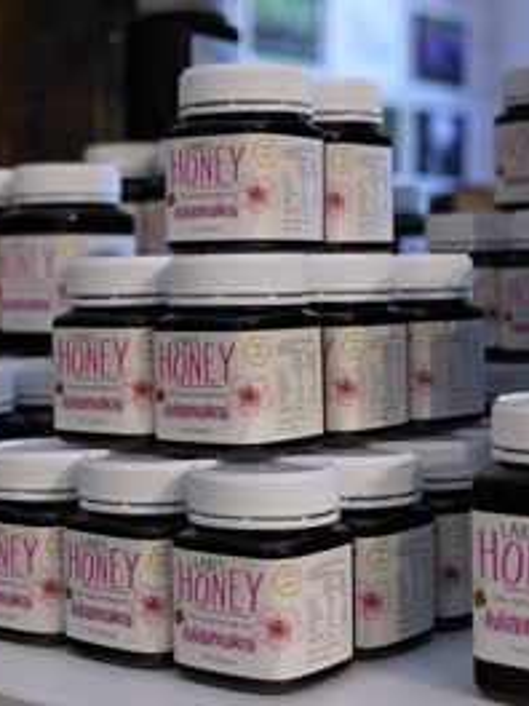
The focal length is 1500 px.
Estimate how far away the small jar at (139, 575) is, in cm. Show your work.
Edges: (148, 455), (104, 660)
Physical span ~ 13.6 cm
Span in the image = sqrt((148 - 104)**2 + (660 - 455)**2) = 210 px
Depth = focal length * physical span / span in the image = 1500 * 13.6 / 210 = 97.1 cm
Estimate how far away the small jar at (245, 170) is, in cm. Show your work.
Edges: (241, 62), (241, 252)
Physical span ~ 13.2 cm
Span in the image = 252 - 62 = 190 px
Depth = focal length * physical span / span in the image = 1500 * 13.2 / 190 = 104.2 cm
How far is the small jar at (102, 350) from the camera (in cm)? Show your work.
Edges: (116, 256), (99, 443)
Physical span ~ 13.1 cm
Span in the image = sqrt((116 - 99)**2 + (443 - 256)**2) = 188 px
Depth = focal length * physical span / span in the image = 1500 * 13.1 / 188 = 104.5 cm
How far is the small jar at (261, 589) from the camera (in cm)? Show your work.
Edges: (258, 461), (260, 691)
Physical span ~ 13.9 cm
Span in the image = sqrt((260 - 258)**2 + (691 - 461)**2) = 230 px
Depth = focal length * physical span / span in the image = 1500 * 13.9 / 230 = 90.7 cm
